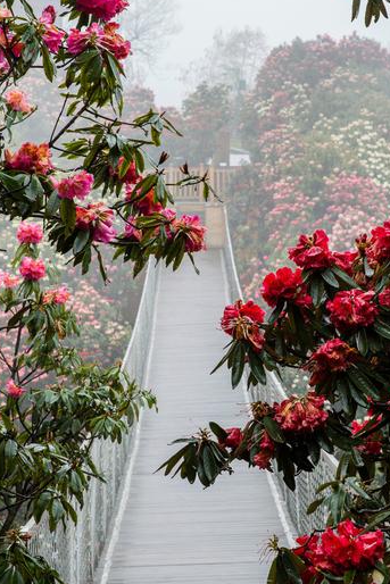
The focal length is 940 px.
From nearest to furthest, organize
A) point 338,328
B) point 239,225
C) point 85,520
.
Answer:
1. point 338,328
2. point 85,520
3. point 239,225

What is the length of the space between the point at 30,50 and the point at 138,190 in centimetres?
50

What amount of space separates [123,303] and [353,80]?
8691 mm

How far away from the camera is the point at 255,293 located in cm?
1561

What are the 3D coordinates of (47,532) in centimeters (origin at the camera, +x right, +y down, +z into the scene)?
(-70, 113, 439)

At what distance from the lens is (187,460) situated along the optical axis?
2.48 m

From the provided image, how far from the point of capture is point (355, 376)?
2.05 metres

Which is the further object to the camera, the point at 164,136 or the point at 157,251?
the point at 164,136

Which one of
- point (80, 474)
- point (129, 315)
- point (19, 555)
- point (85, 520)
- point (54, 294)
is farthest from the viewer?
point (129, 315)

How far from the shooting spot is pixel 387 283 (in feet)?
7.13

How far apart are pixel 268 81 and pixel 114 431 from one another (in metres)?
20.4

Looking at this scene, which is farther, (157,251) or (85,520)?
(85,520)

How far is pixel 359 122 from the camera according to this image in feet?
65.4

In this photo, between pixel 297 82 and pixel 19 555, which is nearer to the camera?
pixel 19 555

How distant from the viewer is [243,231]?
1958 cm

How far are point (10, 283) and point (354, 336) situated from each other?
2.57 meters

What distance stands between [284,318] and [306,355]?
15cm

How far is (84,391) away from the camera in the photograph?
424 centimetres

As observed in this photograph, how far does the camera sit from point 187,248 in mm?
2748

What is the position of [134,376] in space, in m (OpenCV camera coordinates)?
(-0.67, 0.94, 10.40)

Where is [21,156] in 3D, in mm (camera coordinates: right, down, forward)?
(-477, -372, 2612)

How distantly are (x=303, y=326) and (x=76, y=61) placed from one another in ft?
3.29

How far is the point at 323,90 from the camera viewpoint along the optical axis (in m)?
21.8
